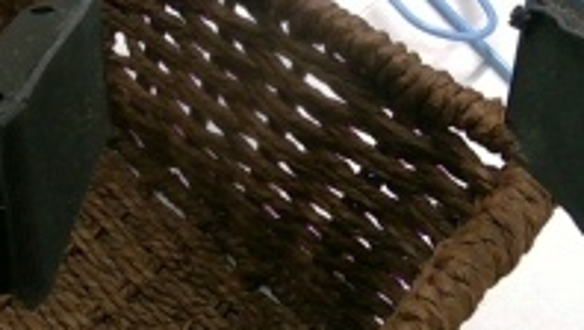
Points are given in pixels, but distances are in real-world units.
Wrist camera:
Now find how far pixel 322,166 is from pixel 576,296. Use a full sentence.

The actual distance between pixel 576,296 and pixel 322,166 is close to 13.0 centimetres.

Now find how far pixel 166,39 is from pixel 529,266. Use a full sentence.

The actual distance between pixel 529,266 and pixel 166,39 is close to 15.7 centimetres.

Now find how far pixel 33,151 is from pixel 196,128. Use a full sentence.

The actual distance between pixel 196,128 and pixel 33,151 is close to 12.0 centimetres.

depth of pixel 529,266
Use a full sentence.

Along the camera's viewing axis, pixel 529,266 is 24.7 centimetres out.

Compute the depth of pixel 33,151 in camera coordinates. Use a full sentence.

Pixel 33,151 appears at a camera distance of 8.0 centimetres.

Looking at this photo, what's the depth of pixel 196,128? Use a full sentence.

The picture puts pixel 196,128 at a depth of 20.0 centimetres.

Looking at this photo, would you say pixel 322,166 is nearer to the camera than pixel 190,287? Reply YES or NO.

YES

Which is farther away in this picture, pixel 166,39 or pixel 576,296? Use a full sentence.

From the camera's viewpoint, the farther of pixel 166,39 and pixel 576,296 is pixel 576,296.

